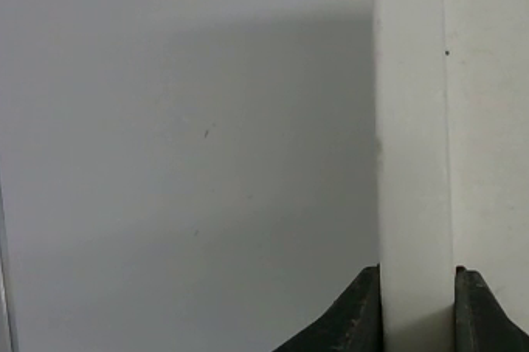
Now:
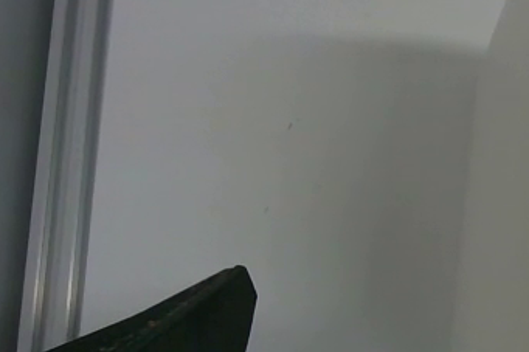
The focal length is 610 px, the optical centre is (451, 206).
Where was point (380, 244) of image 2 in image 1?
[326, 253]
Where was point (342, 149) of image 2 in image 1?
[266, 152]
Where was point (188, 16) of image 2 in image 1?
[69, 25]
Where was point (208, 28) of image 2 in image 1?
[94, 36]
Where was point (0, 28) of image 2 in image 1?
out of view
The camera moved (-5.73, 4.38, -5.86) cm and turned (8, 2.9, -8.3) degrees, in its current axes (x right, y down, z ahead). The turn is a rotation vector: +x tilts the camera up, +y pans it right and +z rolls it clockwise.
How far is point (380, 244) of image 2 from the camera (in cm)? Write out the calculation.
In image 1: (326, 253)
Lens distortion: small
Without the rotation = (326, 253) rotated by (-8, -2.9, 8.3) degrees = (279, 319)
Shift in x = 279 - 380 = -101 px
Pixels from centre = 279 - 451 = -172 px
Depth = (focal length * move right - pixels from centre * move ahead) / shift = (610 * (-5.73) - (-172) * (-5.86)) / (-101) = (-3495.3 - 1007.92) / (-101) = -4503.22 / (-101) = 44.6 cm
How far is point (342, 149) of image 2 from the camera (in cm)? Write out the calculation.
In image 1: (266, 152)
Lens distortion: small
Without the rotation = (266, 152) rotated by (-8, -2.9, 8.3) degrees = (237, 208)
Shift in x = 237 - 342 = -105 px
Pixels from centre = 237 - 451 = -214 px
Depth = (focal length * move right - pixels from centre * move ahead) / shift = (610 * (-5.73) - (-214) * (-5.86)) / (-105) = (-3495.3 - 1254.04) / (-105) = -4749.34 / (-105) = 45.2 cm
